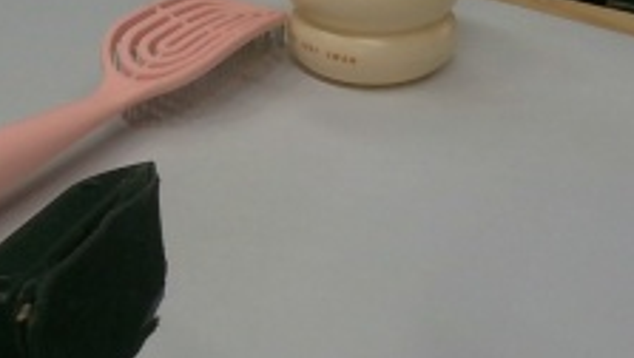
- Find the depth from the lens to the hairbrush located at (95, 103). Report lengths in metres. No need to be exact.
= 0.30
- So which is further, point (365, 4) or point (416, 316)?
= point (365, 4)
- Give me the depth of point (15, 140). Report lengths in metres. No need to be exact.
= 0.26
